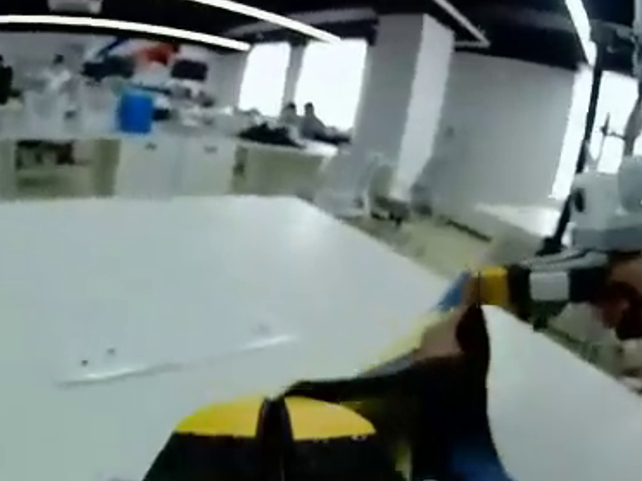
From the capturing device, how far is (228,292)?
0.520 m

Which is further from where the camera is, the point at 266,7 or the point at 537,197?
the point at 266,7

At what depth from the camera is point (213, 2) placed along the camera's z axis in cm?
421.0

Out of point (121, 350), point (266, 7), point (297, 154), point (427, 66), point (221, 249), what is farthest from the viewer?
point (266, 7)

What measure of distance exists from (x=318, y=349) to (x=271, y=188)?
302.5cm

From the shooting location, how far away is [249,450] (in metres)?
0.078

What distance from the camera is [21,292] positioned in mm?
362

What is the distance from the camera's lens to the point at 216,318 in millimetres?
452

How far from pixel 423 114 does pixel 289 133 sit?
2089 millimetres

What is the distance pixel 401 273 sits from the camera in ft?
2.485

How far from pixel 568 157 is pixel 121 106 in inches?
182.05

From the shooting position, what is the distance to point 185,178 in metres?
2.195

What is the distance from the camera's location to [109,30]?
15.864 ft

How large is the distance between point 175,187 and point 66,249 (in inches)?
69.77

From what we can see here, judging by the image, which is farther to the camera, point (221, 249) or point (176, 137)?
point (176, 137)

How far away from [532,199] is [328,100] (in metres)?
3.259

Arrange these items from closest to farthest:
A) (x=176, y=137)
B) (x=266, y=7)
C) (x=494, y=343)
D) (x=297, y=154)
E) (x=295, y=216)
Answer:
1. (x=494, y=343)
2. (x=295, y=216)
3. (x=176, y=137)
4. (x=297, y=154)
5. (x=266, y=7)

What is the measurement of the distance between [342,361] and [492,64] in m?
5.093

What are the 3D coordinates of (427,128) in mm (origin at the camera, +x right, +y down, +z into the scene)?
(1316, -1346, 4201)

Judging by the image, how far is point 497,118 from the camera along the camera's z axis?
13.910 ft

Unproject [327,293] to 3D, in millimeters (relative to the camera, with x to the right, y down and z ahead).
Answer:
(11, 86, 592)

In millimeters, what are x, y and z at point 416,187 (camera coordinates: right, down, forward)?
(964, -528, 3562)

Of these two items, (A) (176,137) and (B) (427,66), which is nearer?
(A) (176,137)
